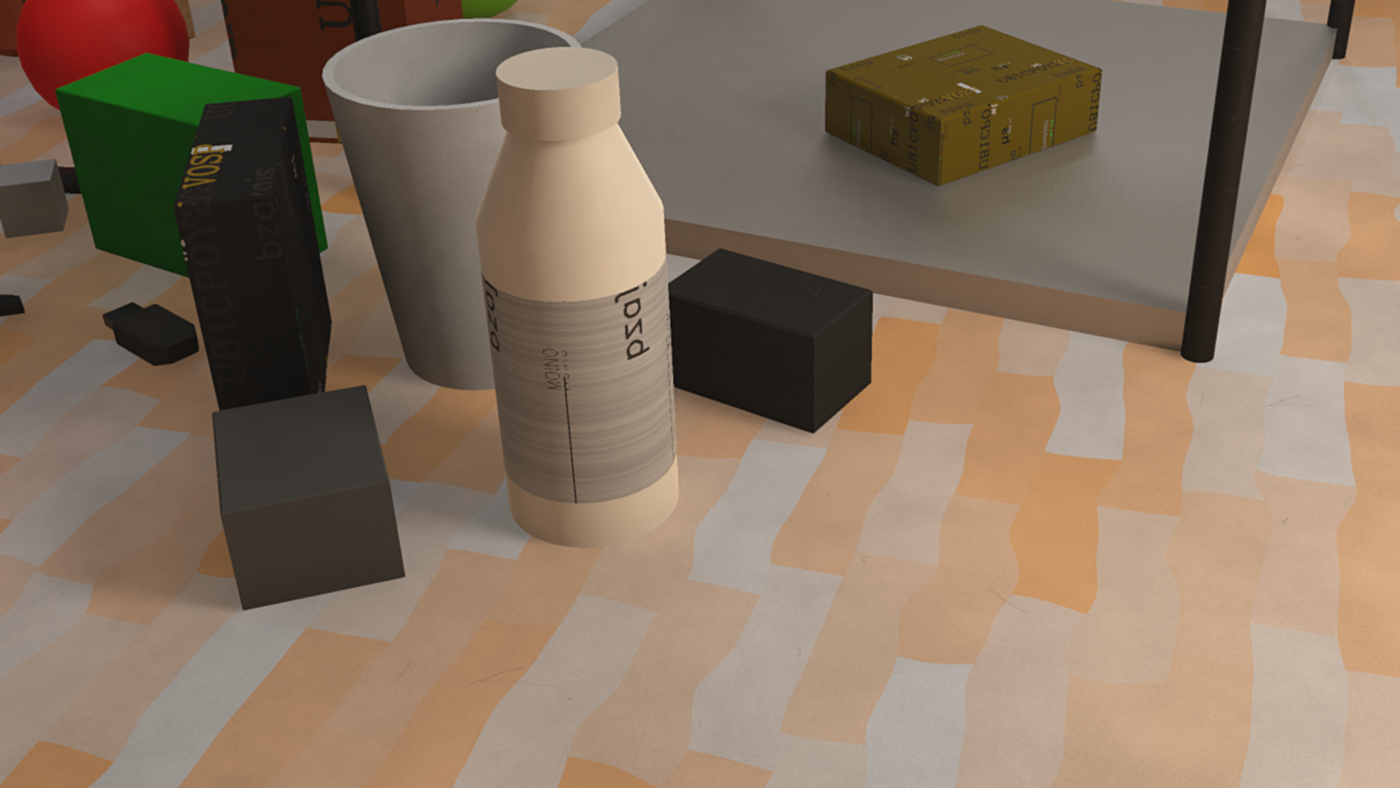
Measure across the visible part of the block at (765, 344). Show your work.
Actual span ≈ 4.7 cm
Opposite edges: (747, 411), (787, 267)
Span in the image = sqrt((787 - 747)^2 + (411 - 267)^2) = 149 px
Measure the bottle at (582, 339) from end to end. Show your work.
Actual span ≈ 13.4 cm
Opposite edges: (550, 48), (606, 545)
Span in the image = sqrt((606 - 550)^2 + (545 - 48)^2) = 500 px
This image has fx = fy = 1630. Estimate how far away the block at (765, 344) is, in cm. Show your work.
Depth = focal length * actual span / span in the image = 1630 * 4.7 / 149 = 51.4 cm
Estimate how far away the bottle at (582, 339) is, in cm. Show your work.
Depth = focal length * actual span / span in the image = 1630 * 13.4 / 500 = 43.7 cm
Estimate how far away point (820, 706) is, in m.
0.391
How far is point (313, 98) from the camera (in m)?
0.691
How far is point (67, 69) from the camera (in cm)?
69.1
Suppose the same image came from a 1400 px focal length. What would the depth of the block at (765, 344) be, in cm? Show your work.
Depth = focal length * actual span / span in the image = 1400 * 4.7 / 149 = 44.2 cm
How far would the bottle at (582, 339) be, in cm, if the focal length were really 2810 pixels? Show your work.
Depth = focal length * actual span / span in the image = 2810 * 13.4 / 500 = 75.3 cm
